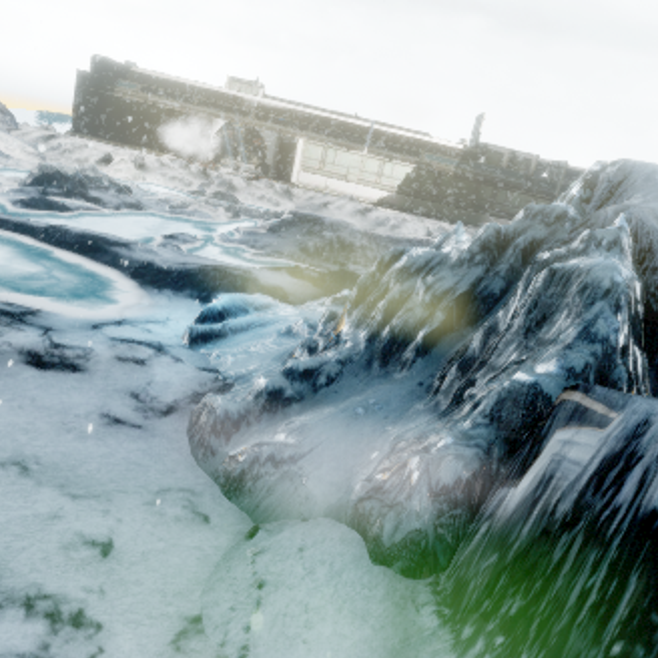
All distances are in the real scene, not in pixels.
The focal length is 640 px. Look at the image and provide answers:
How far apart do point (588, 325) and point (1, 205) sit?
2163cm

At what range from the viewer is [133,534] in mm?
6964

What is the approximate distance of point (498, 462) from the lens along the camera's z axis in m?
6.06

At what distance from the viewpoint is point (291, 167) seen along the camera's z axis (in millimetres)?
40565

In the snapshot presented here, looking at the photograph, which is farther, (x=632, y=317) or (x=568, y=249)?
(x=568, y=249)

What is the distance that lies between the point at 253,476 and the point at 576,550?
4.39 meters

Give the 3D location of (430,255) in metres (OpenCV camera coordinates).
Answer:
(1.52, -1.08, 9.65)

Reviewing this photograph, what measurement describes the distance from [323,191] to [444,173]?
749 centimetres

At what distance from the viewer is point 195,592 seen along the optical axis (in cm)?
629

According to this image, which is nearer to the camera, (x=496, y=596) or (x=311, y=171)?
(x=496, y=596)

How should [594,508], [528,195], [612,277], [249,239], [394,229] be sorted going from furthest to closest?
[528,195] → [394,229] → [249,239] → [612,277] → [594,508]

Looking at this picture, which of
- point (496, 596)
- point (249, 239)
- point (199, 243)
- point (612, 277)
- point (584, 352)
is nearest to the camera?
point (496, 596)

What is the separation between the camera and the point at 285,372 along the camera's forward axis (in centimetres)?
906

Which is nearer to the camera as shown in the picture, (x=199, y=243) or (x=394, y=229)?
(x=199, y=243)

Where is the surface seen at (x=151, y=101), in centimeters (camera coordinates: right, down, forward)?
(-1084, -1384, 4035)

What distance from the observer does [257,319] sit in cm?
1378

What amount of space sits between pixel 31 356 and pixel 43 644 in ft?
20.6

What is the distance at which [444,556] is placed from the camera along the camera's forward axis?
19.8 ft

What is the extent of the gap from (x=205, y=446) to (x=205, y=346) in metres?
4.37

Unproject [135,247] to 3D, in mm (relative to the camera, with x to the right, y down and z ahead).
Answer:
(-5696, -2355, 19210)

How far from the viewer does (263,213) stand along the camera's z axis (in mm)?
33158

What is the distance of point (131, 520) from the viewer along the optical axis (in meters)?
7.19

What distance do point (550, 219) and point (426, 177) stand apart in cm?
3159
